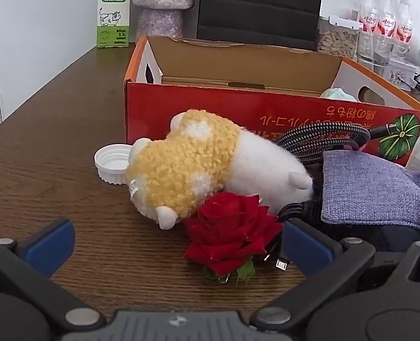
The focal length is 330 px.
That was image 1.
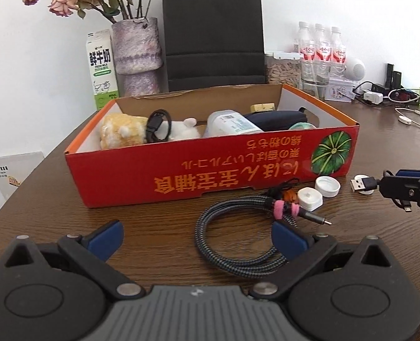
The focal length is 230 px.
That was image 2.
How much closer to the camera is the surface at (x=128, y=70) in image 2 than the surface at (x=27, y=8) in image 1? 5.6 inches.
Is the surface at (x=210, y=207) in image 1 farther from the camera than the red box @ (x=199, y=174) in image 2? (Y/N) N.
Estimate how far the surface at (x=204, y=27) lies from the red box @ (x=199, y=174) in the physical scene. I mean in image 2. About 18.1 inches.
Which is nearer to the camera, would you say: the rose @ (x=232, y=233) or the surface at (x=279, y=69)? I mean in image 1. The rose @ (x=232, y=233).
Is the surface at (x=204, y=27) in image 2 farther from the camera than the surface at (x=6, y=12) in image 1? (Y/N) N.
